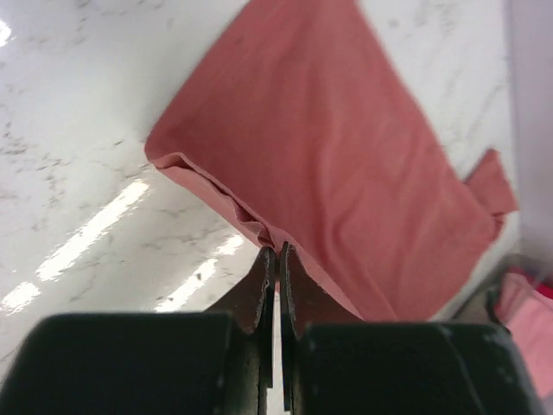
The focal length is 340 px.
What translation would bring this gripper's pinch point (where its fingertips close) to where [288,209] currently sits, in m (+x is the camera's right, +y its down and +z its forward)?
(0.009, -0.018, 0.198)

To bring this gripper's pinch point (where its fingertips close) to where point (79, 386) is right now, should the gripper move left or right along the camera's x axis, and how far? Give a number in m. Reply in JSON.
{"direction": "left", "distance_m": 0.016}

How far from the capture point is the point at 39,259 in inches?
9.89

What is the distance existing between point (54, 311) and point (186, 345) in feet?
1.004

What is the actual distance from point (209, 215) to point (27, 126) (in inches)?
5.90

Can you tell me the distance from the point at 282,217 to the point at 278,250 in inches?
8.36

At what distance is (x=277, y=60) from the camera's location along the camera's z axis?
287 mm

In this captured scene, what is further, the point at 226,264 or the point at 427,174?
the point at 427,174

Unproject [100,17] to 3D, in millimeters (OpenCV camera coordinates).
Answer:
(-116, -123, 215)

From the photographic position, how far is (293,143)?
1.051ft

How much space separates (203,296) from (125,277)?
0.270 feet

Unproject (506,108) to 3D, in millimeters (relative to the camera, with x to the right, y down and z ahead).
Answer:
(342, -153, 507)

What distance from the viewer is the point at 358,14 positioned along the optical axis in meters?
0.307

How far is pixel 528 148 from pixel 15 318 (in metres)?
0.703

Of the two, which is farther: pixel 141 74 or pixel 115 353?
pixel 141 74

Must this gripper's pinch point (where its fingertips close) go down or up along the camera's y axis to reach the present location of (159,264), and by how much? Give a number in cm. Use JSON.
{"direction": "down", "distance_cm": 3.1}

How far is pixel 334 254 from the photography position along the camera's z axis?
0.400 metres

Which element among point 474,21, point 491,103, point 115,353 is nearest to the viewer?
point 115,353

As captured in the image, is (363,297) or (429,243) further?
(429,243)

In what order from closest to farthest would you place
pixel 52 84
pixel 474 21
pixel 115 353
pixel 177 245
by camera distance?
pixel 115 353, pixel 52 84, pixel 177 245, pixel 474 21

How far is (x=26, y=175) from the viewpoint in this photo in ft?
0.743

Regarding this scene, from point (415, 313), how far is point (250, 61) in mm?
490

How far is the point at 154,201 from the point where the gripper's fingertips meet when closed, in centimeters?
16.9

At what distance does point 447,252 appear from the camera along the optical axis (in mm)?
551

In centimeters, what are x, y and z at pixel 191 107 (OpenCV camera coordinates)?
(-7.1, -8.0, 26.6)

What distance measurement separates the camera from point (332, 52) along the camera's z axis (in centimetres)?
30.4

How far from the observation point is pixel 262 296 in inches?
3.47
